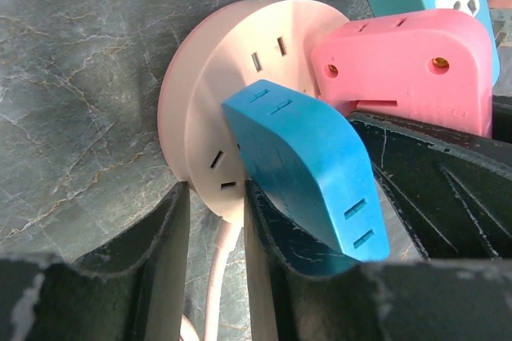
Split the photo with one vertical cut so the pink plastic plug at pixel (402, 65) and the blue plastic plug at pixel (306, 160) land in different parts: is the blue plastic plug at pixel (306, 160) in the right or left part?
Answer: left
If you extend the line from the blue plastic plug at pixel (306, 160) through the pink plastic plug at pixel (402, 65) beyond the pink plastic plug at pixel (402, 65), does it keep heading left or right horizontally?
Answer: right
